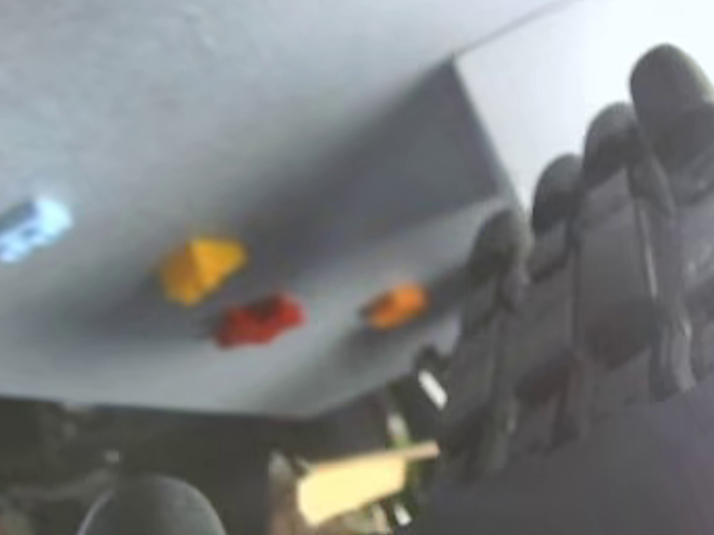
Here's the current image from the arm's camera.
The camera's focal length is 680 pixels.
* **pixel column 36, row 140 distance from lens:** 27.7 cm
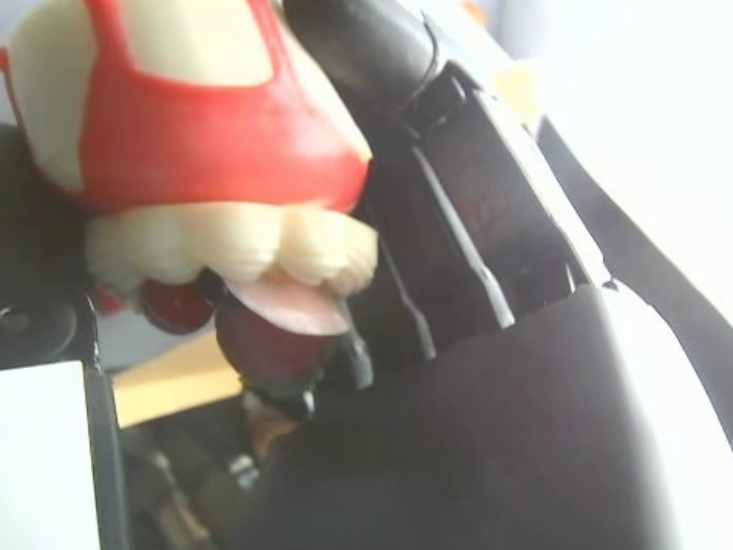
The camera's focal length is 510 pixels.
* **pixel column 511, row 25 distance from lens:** 46.8 cm
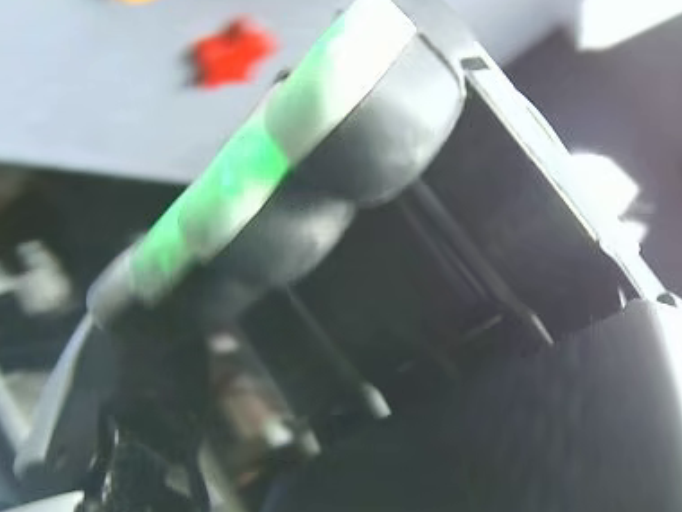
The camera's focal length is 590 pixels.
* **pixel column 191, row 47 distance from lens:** 43.1 cm
